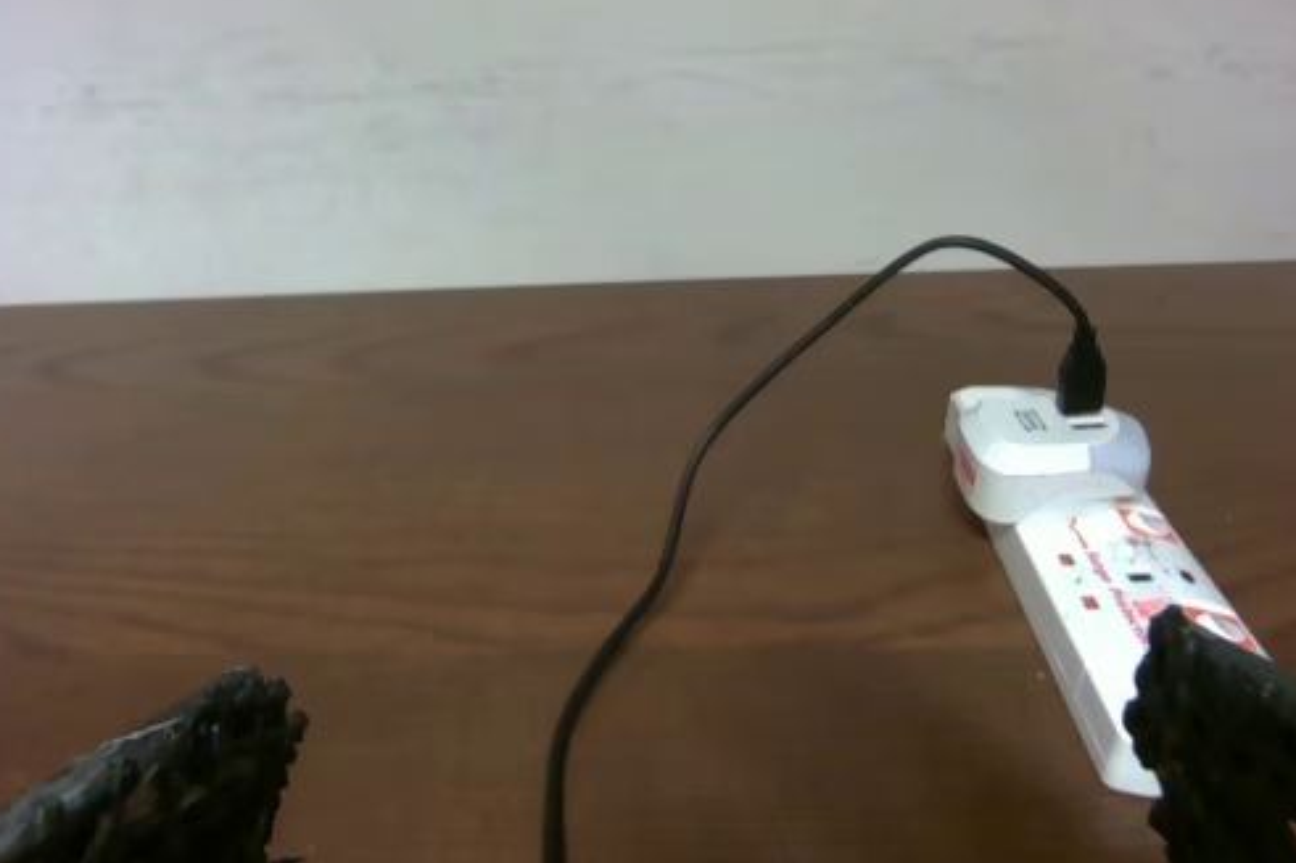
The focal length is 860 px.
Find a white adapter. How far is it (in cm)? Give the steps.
Location: (1051, 468)
Opposite edges: (1025, 608), (1176, 534)
Size in pixels = sqrt((1176 - 1025)**2 + (608 - 534)**2) = 168 px
Actual size ~ 6.7 cm
Depth = focal length * actual size / size in pixels = 860 * 6.7 / 168 = 34.3 cm
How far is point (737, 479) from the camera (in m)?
0.41
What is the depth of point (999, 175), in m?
0.58
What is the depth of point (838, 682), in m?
0.30
